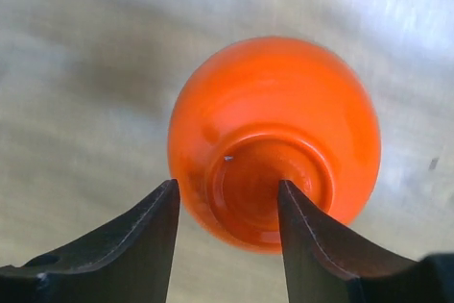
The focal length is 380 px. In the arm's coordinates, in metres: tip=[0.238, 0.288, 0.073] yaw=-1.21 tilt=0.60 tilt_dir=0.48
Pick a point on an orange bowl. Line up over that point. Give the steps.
Orange bowl: pixel (274, 139)
Where the gripper would land: (227, 190)
Error right in the picture ~ 0.018 m
Error up in the picture ~ 0.020 m
Picture right, in the arm's axes = (cos(yaw), sin(yaw)) = (cos(-1.21), sin(-1.21)) = (0.353, -0.936)
Picture up, in the arm's axes = (-sin(yaw), cos(yaw)) = (0.936, 0.353)
Move = error right * picture right + error up * picture up = 0.018 * (0.353, -0.936) + 0.020 * (0.936, 0.353) = (0.025, -0.010) m
New position = tip + move = (0.238, 0.288) + (0.025, -0.010) = (0.263, 0.278) m
Length of the move = sqrt(0.025**2 + (-0.010)**2) = 0.027 m
Lined up already (within 0.02 m)? 0.027 >= 0.02, so no
